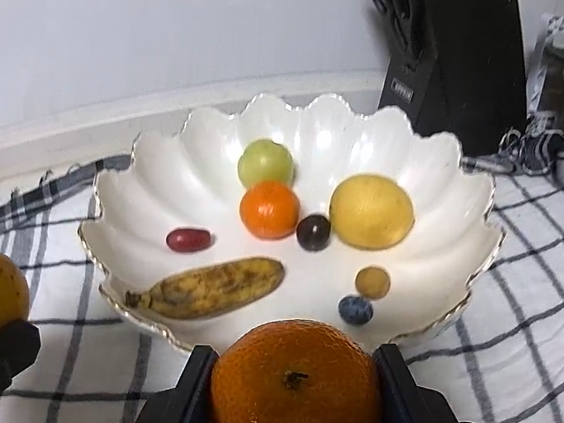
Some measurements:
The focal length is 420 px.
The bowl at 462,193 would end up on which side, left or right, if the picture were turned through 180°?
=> left
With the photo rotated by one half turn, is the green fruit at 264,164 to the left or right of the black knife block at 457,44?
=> right
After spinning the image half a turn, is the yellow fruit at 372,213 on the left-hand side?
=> yes
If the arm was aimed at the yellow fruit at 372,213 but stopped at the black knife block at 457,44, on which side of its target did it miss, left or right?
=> right
